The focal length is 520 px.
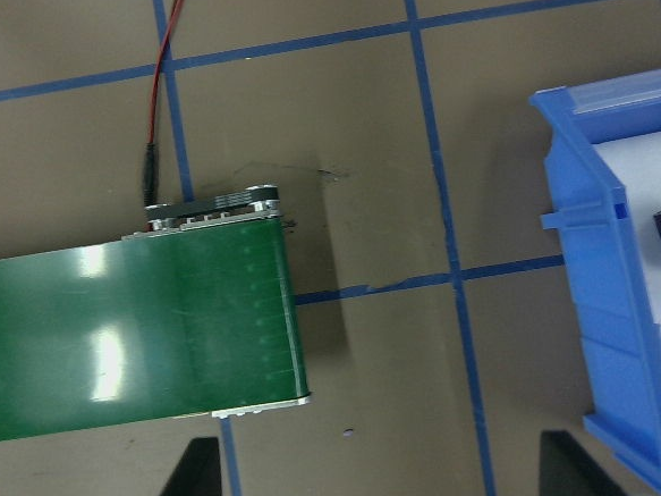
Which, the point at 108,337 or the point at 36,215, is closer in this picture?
the point at 108,337

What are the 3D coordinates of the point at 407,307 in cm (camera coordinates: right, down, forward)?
(7.3, 5.6, 49.4)

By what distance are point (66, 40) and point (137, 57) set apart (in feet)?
0.237

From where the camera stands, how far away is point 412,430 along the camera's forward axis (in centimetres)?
49.4

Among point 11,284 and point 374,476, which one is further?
point 374,476

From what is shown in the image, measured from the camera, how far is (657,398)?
1.149 feet

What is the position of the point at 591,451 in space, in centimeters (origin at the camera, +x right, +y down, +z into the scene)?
(24.5, 19.1, 48.7)

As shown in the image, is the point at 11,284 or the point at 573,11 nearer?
the point at 11,284

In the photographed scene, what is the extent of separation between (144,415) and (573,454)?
15.19 inches

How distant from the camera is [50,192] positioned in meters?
0.509

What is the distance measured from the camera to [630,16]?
0.483 m

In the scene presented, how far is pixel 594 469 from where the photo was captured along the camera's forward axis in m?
0.121

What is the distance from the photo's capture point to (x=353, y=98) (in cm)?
49.5

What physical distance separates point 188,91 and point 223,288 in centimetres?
20.1

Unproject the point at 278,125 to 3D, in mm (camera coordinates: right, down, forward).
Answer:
(-49, -116, 499)

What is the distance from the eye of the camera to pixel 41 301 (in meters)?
0.442

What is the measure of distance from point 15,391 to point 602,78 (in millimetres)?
590

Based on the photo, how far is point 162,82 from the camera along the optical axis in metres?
0.503

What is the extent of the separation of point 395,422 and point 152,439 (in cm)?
23.3

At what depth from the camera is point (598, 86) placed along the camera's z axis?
43.9 cm

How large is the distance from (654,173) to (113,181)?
19.76 inches
